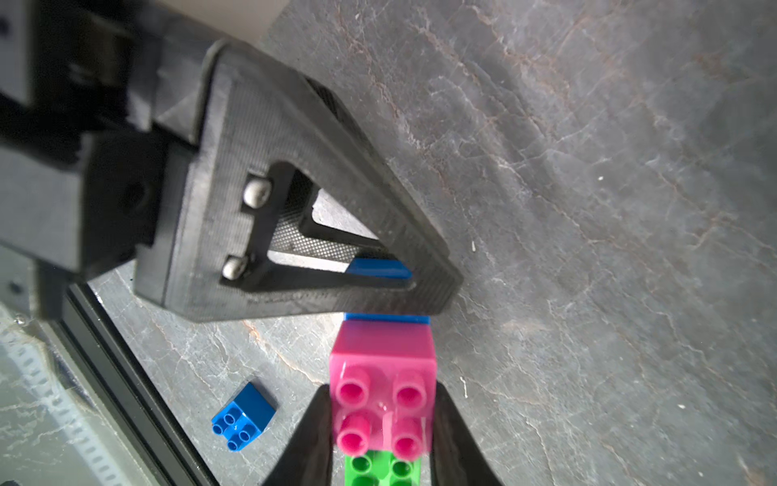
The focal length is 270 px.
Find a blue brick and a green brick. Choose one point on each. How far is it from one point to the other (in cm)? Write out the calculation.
Blue brick: at (241, 420), depth ≈ 20.2 cm
Green brick: at (373, 470), depth ≈ 9.2 cm
Gap across the image ≈ 11.4 cm
Depth gap = 20.2 − 9.2 = 11.0 cm
Distance = √(gap across the image² + depth gap²) = √(11.4² + 11.0²) = 15.8 cm
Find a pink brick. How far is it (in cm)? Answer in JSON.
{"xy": [384, 358], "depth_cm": 7.9}
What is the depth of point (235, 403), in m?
0.201
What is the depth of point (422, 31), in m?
0.144
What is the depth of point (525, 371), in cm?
17.4
